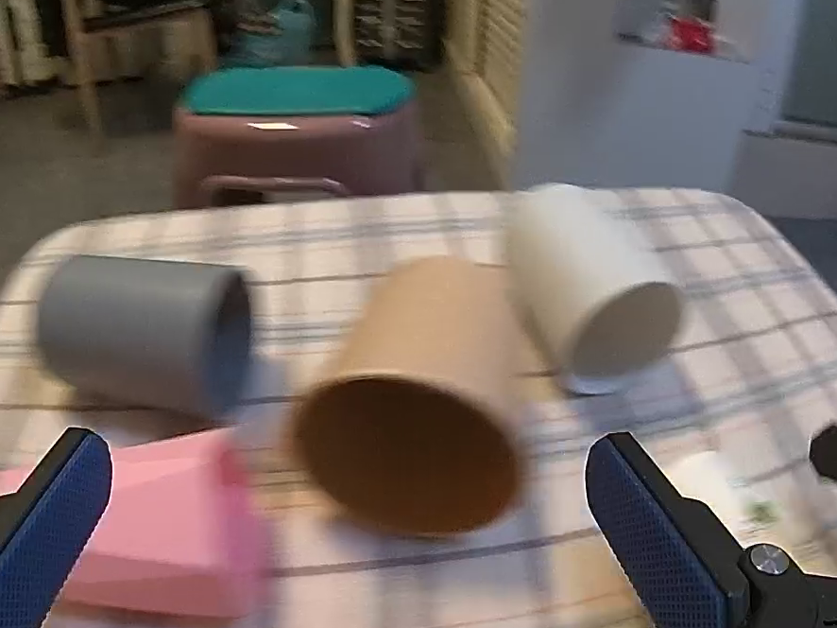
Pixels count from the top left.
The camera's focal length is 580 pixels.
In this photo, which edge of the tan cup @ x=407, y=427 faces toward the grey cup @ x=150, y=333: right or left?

Left

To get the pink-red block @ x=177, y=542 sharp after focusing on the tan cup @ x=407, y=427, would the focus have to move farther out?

No

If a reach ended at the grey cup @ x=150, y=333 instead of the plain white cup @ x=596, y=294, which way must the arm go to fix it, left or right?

Right

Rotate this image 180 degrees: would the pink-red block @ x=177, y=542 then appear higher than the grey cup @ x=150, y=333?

Yes

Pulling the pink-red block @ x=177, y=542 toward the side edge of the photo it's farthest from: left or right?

Right

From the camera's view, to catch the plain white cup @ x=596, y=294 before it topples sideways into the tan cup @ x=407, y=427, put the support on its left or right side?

Left

